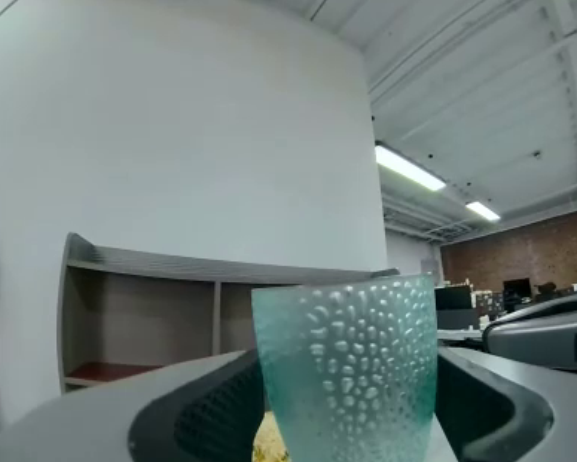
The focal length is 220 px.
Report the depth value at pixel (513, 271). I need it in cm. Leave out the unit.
299.9
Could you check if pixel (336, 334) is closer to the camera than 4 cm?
No
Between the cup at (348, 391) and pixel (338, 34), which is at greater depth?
pixel (338, 34)
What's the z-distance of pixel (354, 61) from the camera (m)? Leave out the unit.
1.185
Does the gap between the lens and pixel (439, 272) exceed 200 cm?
Yes
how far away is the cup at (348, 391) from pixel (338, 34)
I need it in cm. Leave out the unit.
180.2
